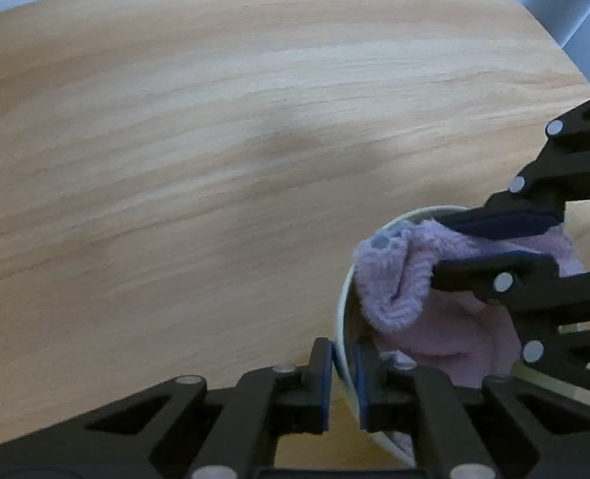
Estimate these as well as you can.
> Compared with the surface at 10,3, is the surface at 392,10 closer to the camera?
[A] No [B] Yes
[A] No
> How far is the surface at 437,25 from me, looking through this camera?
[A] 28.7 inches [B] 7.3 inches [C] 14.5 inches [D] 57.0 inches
[C] 14.5 inches
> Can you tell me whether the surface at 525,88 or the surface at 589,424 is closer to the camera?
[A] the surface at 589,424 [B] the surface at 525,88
[A] the surface at 589,424
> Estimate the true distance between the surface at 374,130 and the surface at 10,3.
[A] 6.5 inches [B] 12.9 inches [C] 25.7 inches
[B] 12.9 inches
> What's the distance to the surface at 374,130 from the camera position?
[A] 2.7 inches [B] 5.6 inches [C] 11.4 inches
[C] 11.4 inches
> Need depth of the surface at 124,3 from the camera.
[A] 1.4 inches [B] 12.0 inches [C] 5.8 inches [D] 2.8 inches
[B] 12.0 inches
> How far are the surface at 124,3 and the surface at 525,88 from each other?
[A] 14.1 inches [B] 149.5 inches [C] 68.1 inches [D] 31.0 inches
[A] 14.1 inches
